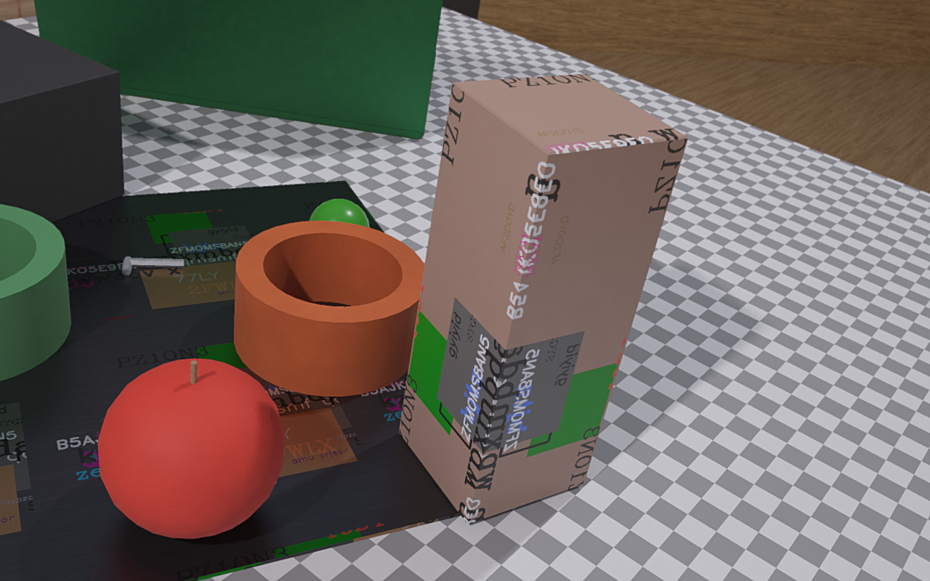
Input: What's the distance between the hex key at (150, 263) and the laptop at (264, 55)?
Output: Around 10 inches
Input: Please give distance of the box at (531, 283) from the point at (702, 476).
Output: Around 7 inches
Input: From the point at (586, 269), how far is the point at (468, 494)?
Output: Around 5 inches
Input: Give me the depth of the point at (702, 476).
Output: Around 20 inches
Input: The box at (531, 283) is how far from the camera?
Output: Around 15 inches
